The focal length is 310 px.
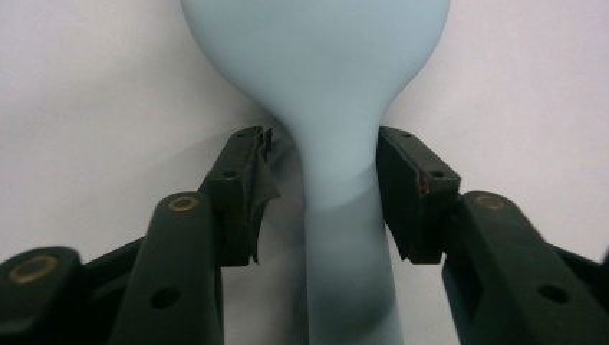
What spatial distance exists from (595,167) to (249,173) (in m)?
0.129

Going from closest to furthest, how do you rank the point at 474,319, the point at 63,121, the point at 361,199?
the point at 474,319 → the point at 361,199 → the point at 63,121

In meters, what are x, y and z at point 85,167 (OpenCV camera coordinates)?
(-0.075, -0.002, 0.105)

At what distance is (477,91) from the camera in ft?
0.378

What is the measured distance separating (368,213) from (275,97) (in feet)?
0.126

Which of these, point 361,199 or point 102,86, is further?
point 102,86

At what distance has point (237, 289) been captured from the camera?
10.6 centimetres

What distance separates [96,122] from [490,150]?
14.0 centimetres

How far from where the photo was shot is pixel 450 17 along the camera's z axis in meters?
0.116

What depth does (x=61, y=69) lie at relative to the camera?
107 millimetres

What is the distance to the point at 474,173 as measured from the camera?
113mm

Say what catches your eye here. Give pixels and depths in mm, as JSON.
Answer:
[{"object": "hairbrush", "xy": [323, 86], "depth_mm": 77}]

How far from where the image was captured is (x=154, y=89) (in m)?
0.108

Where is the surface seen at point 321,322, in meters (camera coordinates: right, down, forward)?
(0.004, 0.039, 0.081)

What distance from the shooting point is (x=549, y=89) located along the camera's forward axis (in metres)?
0.117

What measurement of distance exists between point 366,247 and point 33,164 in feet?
0.368

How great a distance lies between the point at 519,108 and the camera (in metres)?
0.116

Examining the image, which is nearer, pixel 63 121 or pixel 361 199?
pixel 361 199
